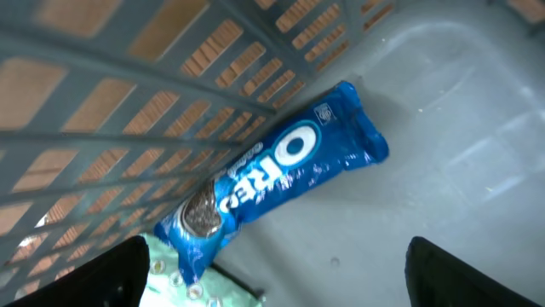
<question>Of the point at column 220, row 188 and the point at column 142, row 280, which lies nearer to the camera? Reply in plain English.</question>
<answer>Of the two, the point at column 220, row 188 and the point at column 142, row 280, the one nearest the camera is the point at column 142, row 280.</answer>
<question>From the camera, how far is the point at column 387, row 165? Reply in plain English.</question>
<answer>The range from the camera to the point at column 387, row 165 is 7.8 in.</answer>
<question>which one closer to camera, the point at column 433, row 258 or the point at column 515, row 87? Reply in plain English.</question>
<answer>Looking at the point at column 433, row 258 and the point at column 515, row 87, what sits nearer the lens is the point at column 433, row 258.</answer>
<question>What's the distance between the point at column 220, row 188 and the point at column 433, row 258? Reply in plain English.</question>
<answer>A string stretched from the point at column 220, row 188 to the point at column 433, row 258 would measure 6.0 in.</answer>
<question>please estimate depth for the point at column 516, row 141
Reply in plain English.</question>
<answer>The point at column 516, row 141 is at a depth of 6.8 in.</answer>
<question>Camera distance of the point at column 485, row 165? Reply in plain English.</question>
<answer>The estimated depth of the point at column 485, row 165 from the camera is 7.1 in.</answer>
<question>Measure the straight-line distance from the point at column 387, row 165 to the point at column 516, row 141. Reply in plain English.</question>
<answer>The point at column 387, row 165 and the point at column 516, row 141 sit about 3.1 in from each other.</answer>
